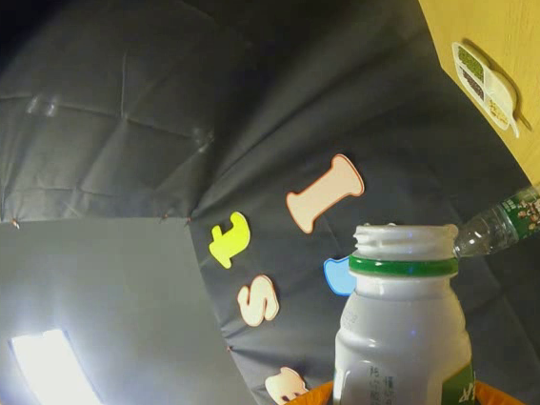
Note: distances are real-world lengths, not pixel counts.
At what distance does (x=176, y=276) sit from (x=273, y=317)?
2.421 ft

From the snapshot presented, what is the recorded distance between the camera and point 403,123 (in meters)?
0.835

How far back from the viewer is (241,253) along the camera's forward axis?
4.182ft

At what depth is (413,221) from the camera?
2.477ft

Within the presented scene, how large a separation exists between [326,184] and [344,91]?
0.342 metres

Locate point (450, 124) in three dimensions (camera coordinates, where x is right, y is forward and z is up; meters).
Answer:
(0.458, 0.729, 0.266)

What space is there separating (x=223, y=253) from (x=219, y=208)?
22.4 centimetres

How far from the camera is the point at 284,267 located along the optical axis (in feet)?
3.531

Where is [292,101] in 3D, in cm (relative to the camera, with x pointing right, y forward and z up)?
(4.5, 98.2, 37.4)

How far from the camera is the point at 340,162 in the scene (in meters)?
0.959

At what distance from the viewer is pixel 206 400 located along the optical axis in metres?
1.304

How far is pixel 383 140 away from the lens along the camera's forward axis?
0.873 metres

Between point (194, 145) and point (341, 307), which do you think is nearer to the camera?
point (341, 307)

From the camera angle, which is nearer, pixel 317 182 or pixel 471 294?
pixel 471 294

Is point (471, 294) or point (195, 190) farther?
point (195, 190)

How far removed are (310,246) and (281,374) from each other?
1.943ft

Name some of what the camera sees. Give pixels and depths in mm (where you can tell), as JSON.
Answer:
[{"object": "divided tray", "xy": [486, 85], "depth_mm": 337}, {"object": "clear plastic bottle", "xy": [521, 212]}]

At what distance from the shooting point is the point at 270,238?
1.145 m
